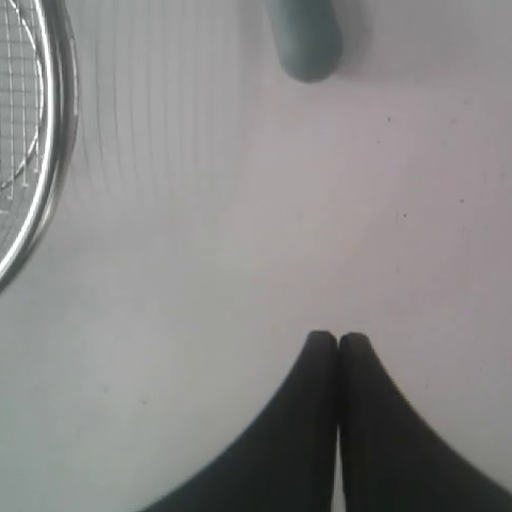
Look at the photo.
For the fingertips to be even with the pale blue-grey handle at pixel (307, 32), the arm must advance 4 in.
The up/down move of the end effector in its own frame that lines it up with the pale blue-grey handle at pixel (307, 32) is 3 in up.
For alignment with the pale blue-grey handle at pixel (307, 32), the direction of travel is left.
